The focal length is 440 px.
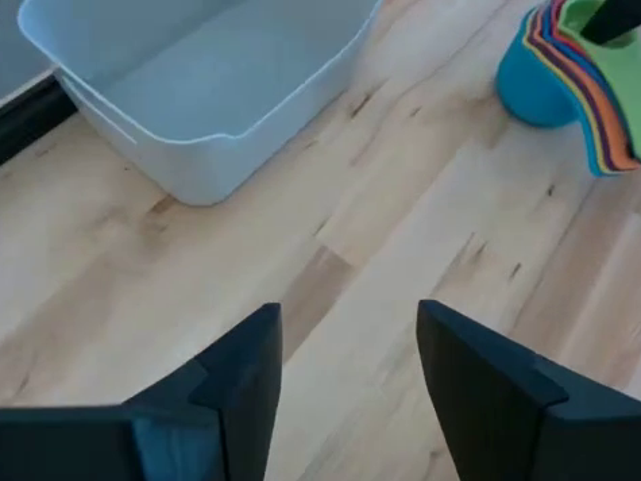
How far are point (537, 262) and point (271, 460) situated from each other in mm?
226

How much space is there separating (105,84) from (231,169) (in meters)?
0.14

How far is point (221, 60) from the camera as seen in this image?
0.36 meters

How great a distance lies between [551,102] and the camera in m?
0.34

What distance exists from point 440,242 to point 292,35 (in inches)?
8.27

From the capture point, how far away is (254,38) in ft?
1.22

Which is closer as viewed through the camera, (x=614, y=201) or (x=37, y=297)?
(x=37, y=297)

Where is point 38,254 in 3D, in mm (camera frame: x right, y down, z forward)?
(-183, 9, 276)

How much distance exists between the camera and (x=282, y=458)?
251 millimetres

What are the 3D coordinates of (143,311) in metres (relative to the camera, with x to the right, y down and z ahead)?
(-0.112, 0.045, 0.273)

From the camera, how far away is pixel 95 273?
277 mm

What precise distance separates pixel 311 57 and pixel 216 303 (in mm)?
217

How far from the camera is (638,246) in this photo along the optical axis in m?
0.33

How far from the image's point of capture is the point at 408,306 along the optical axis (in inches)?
11.59

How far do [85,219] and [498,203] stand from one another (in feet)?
0.97

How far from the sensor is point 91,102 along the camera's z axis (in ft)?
0.81

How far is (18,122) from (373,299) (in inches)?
10.84

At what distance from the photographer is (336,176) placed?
0.33 metres

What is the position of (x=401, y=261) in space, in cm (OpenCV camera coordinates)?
(5.6, 1.5, 30.7)
